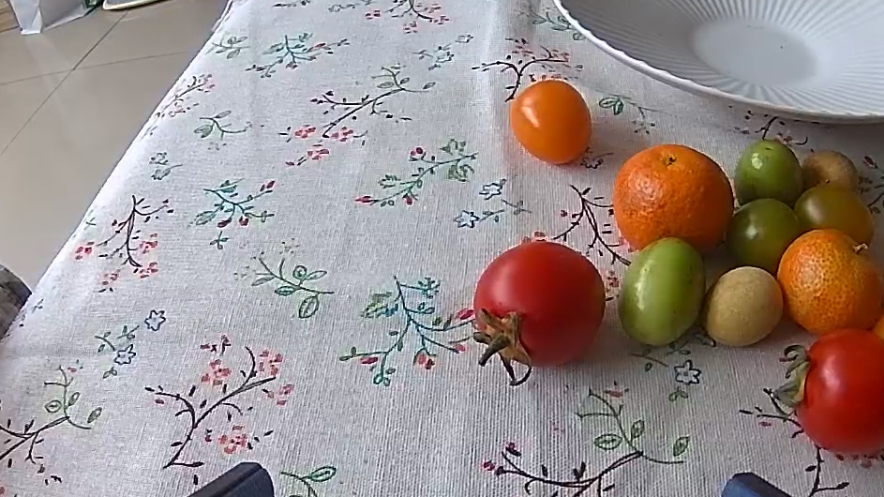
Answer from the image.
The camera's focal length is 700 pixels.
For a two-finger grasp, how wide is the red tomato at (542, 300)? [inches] 1.6 in
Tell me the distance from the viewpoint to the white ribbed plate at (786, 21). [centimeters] 32.8 cm
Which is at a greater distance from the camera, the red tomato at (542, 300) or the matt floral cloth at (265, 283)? The matt floral cloth
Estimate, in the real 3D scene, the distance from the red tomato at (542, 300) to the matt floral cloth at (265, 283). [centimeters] 10.8 cm
